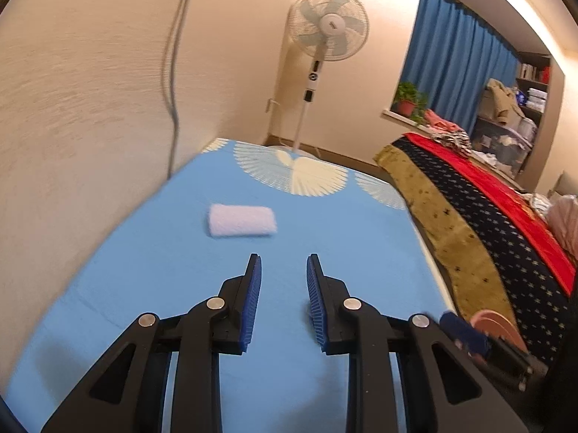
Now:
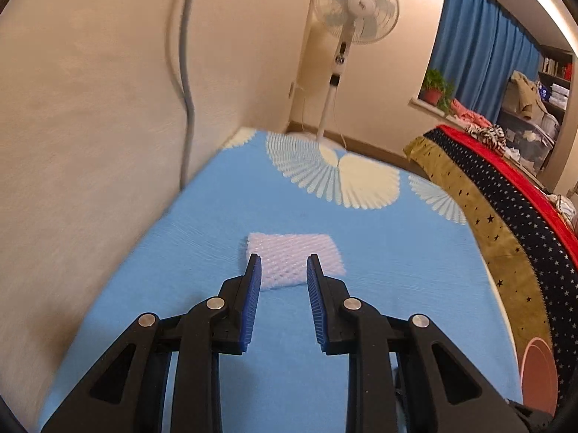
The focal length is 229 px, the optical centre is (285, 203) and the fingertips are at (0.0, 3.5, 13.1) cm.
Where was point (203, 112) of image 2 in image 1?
[186, 123]
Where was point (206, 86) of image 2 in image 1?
[189, 105]
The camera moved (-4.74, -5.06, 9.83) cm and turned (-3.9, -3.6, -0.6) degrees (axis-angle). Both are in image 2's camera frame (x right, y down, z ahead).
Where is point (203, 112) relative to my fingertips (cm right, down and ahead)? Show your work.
Match in image 1: (186, 123)
Lens distortion: too large to triangulate
Depth by eye ≈ 26.1 cm
Right of the camera ≈ -10.4 cm
Down from the camera ≈ -11.5 cm
From the fingertips = (right, down, depth) − fingertips = (-10.4, -11.5, 26.1) − (0.0, 3.5, 13.1) = (-10.4, -15.0, 13.0) cm
Between the fingers? no
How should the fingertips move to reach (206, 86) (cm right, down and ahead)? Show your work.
Match in image 1: (189, 105)
Lens distortion: too large to triangulate
Depth by eye ≈ 24.2 cm
Right of the camera ≈ -9.6 cm
Down from the camera ≈ -14.3 cm
From the fingertips = (right, down, depth) − fingertips = (-9.6, -14.3, 24.2) − (0.0, 3.5, 13.1) = (-9.6, -17.8, 11.1) cm
Between the fingers? no
